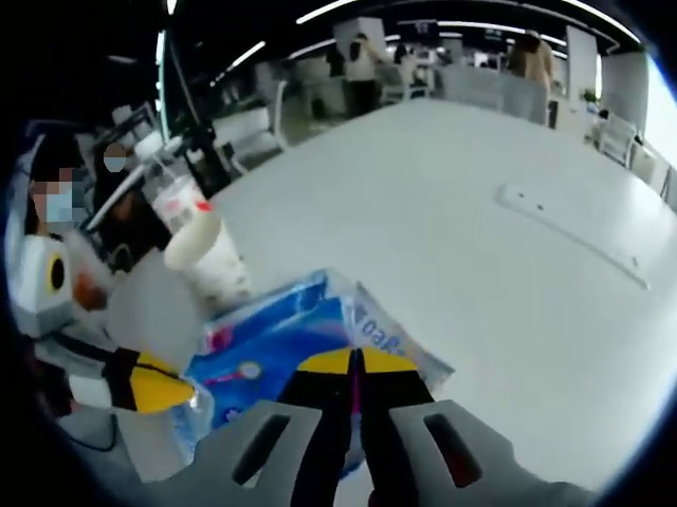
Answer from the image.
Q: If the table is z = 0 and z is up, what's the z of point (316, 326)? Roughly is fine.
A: Its height is 4 cm.
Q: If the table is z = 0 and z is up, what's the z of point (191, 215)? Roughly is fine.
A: It's 8 cm up.
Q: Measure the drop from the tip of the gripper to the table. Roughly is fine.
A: The tips are 3 cm up.
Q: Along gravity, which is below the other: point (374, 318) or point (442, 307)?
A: Point (442, 307) is lower.
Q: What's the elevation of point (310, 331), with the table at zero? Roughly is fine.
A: It's 3 cm up.
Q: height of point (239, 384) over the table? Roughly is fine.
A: It's 2 cm up.
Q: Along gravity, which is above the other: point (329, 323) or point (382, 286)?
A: It's point (329, 323).
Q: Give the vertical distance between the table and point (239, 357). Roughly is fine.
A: It's 3 cm up.
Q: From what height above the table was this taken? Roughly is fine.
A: It's 16 cm up.
